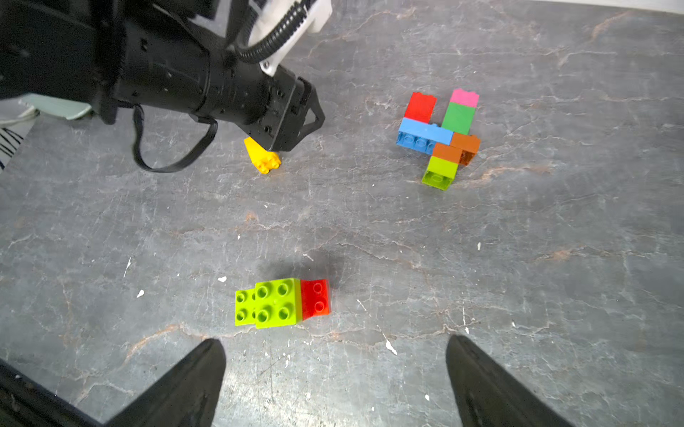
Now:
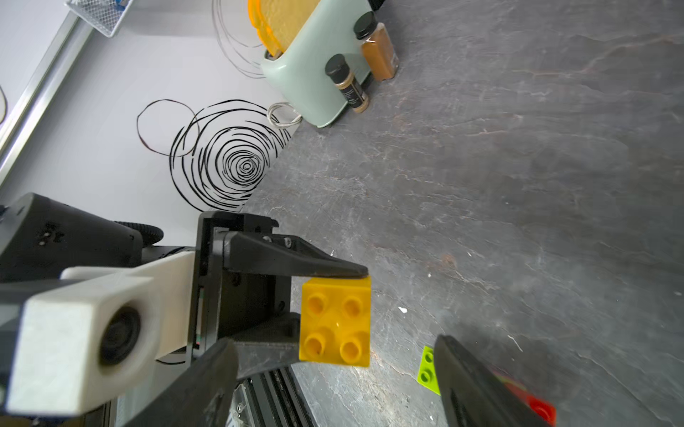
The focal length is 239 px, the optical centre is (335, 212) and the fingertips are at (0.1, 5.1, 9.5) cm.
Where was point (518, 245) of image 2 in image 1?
[295, 186]
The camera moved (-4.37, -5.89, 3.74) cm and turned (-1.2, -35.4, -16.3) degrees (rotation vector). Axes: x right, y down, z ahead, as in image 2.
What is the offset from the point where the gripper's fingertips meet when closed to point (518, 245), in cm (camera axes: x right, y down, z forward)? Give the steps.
In image 1: (295, 186)
Lens distortion: small
With the camera's turn undone = (295, 186) rotated by (1.2, 35.4, 16.3) degrees = (460, 190)
Shift in x = 460 − 518 = -58 px
Pixels from centre = 460 − 335 = 125 px
Depth = (focal length × move right − pixels from centre × move ahead) ÷ shift = (239 × (-4.37) − 125 × 3.74) ÷ (-58) = (-1044.43 − 467.5) ÷ (-58) = -1511.93 ÷ (-58) = 26.1 cm
Right of the camera ≈ 20.1 cm
Down from the camera ≈ 3.3 cm
From the fingertips = (right, down, depth) − fingertips = (20.1, 3.3, 26.1) − (0.1, 5.1, 9.5) = (20.0, -1.8, 16.6) cm
Between the fingers? no
